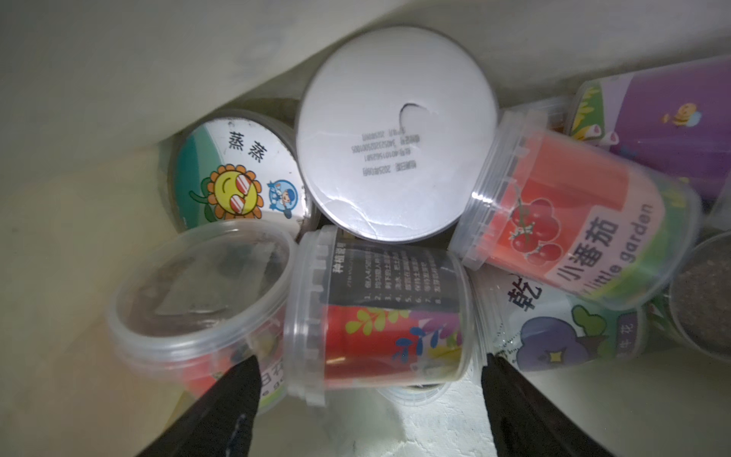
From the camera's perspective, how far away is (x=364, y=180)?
0.104m

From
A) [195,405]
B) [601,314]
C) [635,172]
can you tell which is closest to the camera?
[195,405]

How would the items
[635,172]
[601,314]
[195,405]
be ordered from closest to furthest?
[195,405] < [635,172] < [601,314]

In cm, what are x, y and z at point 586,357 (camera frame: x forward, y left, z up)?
(13.1, -11.0, -6.3)

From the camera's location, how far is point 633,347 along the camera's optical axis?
12.8 centimetres

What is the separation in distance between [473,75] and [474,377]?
146 mm

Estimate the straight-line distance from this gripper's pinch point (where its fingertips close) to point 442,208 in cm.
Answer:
6.4

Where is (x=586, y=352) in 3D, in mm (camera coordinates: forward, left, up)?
(130, -109, -60)

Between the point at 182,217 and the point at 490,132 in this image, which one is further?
the point at 182,217

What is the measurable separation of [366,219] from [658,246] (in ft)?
0.324

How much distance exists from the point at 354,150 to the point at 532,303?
0.367 ft

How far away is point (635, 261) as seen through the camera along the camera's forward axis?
0.282 ft

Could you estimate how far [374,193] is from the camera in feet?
0.339

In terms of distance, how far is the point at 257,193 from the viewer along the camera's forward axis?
134mm

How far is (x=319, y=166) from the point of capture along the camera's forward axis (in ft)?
0.344

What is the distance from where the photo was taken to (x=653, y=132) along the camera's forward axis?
0.103 meters

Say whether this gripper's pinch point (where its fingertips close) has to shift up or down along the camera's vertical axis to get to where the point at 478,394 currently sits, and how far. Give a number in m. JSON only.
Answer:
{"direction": "down", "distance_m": 0.043}

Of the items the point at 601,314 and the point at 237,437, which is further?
the point at 601,314

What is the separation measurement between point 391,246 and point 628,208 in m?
0.082

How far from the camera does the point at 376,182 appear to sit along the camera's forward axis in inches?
4.06

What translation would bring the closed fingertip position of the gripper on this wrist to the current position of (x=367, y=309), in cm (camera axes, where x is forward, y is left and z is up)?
(-0.1, 0.2, 2.2)

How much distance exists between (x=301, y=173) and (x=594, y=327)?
0.511 feet

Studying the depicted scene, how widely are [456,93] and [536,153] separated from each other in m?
0.036

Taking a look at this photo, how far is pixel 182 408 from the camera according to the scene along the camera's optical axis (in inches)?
5.02

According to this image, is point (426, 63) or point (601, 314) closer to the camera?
point (426, 63)

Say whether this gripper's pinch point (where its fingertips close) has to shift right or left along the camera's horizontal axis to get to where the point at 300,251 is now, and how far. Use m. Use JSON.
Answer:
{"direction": "left", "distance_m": 0.031}

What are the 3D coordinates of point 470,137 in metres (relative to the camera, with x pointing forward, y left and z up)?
(0.100, -0.038, 0.032)
